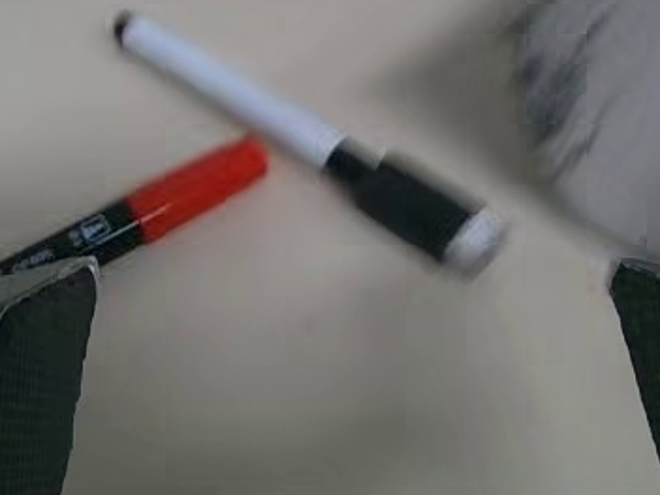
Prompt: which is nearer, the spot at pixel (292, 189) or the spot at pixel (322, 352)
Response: the spot at pixel (322, 352)

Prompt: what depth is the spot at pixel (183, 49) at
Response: 17.9 centimetres

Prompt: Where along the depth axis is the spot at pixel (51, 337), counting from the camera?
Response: 8.3 centimetres

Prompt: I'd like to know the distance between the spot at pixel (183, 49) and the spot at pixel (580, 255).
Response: 10.4 centimetres

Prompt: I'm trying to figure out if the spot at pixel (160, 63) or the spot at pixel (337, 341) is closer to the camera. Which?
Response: the spot at pixel (337, 341)

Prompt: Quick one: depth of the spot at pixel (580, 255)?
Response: 15.7 centimetres

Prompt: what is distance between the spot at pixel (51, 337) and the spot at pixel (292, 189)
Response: 8.9 centimetres

